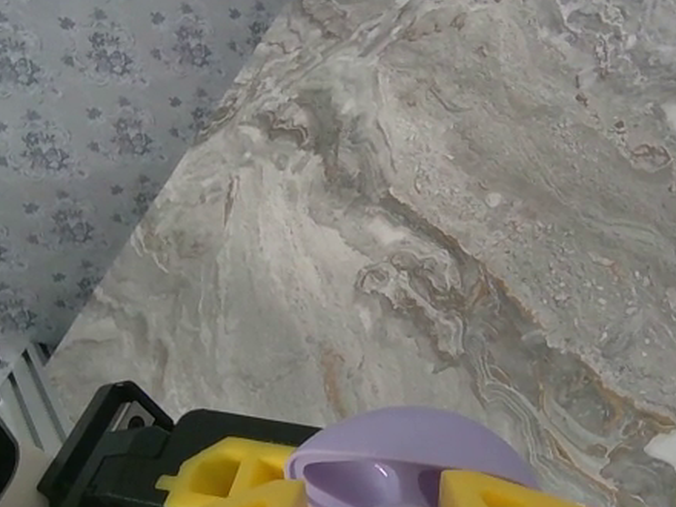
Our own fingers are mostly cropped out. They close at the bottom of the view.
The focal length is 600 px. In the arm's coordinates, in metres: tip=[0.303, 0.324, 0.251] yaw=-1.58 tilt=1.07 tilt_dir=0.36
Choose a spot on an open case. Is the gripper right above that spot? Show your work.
Open case: at (403, 449)
Where the gripper would land: (372, 502)
Gap right in the image ≈ -0.001 m
Gap up in the image ≈ 0.010 m
Image right, in the arm's axes = (cos(yaw), sin(yaw)) = (cos(-1.58), sin(-1.58)) = (-0.009, -1.000)
Image up, in the arm's axes = (-sin(yaw), cos(yaw)) = (1.000, -0.009)
Move = gap right × image right + gap up × image up = -0.001 × (-0.009, -1.000) + 0.010 × (1.000, -0.009) = (0.010, 0.001) m
Target = tip + move = (0.303, 0.324) + (0.010, 0.001) = (0.313, 0.325) m
Length of the move = √(0.010² + 0.001²) = 0.010 m
Lined up (within 0.02 m)? 0.010 < 0.02, so yes
